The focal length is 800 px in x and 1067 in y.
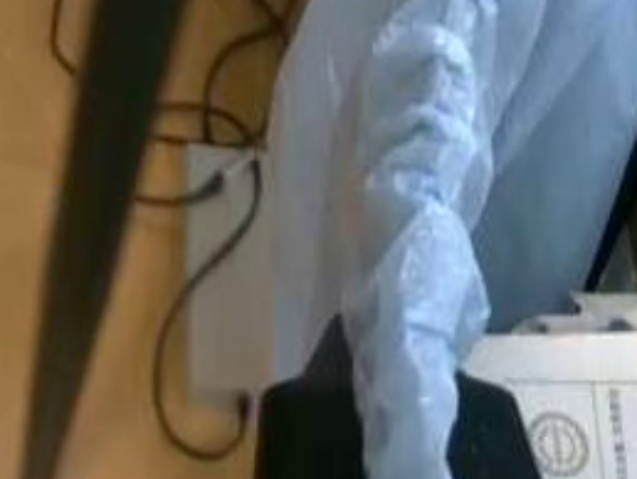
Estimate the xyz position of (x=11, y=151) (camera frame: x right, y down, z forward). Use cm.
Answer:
(-36.8, -7.7, 97.3)

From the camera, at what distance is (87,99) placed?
413 mm

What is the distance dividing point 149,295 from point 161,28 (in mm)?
591

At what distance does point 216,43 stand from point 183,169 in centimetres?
18.1

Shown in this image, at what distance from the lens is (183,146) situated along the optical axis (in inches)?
40.87

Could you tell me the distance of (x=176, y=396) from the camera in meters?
0.91

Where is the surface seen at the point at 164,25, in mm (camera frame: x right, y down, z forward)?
(-72, -74, 386)

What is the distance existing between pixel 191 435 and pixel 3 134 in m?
0.36

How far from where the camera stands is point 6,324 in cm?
88.3

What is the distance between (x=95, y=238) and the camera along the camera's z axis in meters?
0.46

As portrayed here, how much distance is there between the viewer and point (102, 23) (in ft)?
1.27

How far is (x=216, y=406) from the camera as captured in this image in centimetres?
91.5

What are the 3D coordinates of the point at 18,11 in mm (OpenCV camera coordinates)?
(-387, -219, 1064)

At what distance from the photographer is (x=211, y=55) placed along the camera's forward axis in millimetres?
1128

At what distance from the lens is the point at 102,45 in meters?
0.39
